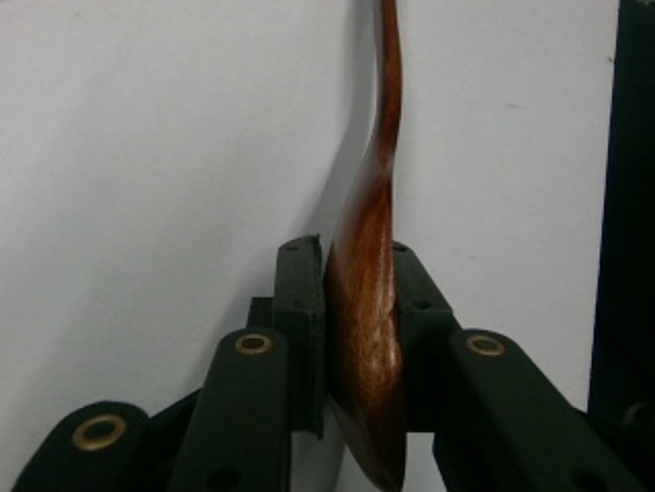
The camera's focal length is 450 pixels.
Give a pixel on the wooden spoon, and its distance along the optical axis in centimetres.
(371, 308), 7.9 centimetres
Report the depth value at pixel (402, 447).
Estimated at 7.4 centimetres.
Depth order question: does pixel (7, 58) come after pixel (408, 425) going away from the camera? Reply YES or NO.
YES
